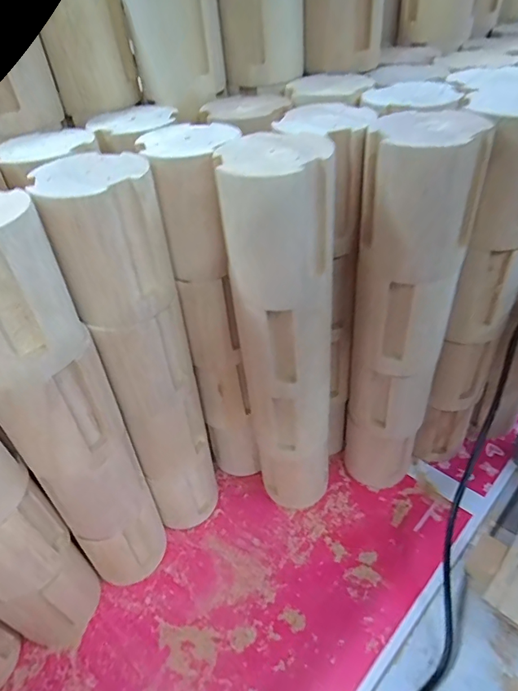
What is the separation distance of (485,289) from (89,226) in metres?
0.319

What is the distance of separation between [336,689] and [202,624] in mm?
137

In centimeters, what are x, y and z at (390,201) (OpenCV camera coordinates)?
(9.0, -9.9, 30.3)

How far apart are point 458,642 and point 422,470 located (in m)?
0.184

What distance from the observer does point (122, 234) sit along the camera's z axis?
285 mm

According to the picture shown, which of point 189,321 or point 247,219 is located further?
point 189,321

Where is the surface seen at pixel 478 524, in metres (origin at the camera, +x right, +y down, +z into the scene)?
(0.243, 0.198, 0.490)

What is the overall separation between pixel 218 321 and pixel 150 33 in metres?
0.244

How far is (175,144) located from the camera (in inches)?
12.63

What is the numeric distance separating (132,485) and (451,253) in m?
0.332

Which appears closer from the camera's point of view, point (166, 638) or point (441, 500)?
point (166, 638)

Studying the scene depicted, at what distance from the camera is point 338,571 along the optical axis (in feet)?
1.531

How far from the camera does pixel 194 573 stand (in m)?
0.477

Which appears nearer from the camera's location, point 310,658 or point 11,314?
point 11,314

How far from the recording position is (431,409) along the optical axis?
1.618 ft

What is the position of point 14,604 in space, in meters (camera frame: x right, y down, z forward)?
(-0.207, 0.219, 0.374)

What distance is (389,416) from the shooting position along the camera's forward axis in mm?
449

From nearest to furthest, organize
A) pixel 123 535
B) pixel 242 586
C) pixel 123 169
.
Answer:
1. pixel 123 169
2. pixel 123 535
3. pixel 242 586

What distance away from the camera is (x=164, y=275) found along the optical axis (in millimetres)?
334

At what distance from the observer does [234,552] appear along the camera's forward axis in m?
0.490

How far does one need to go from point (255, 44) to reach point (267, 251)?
0.755 feet

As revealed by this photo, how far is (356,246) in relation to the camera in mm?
362

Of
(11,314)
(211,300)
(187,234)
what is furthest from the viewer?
(211,300)
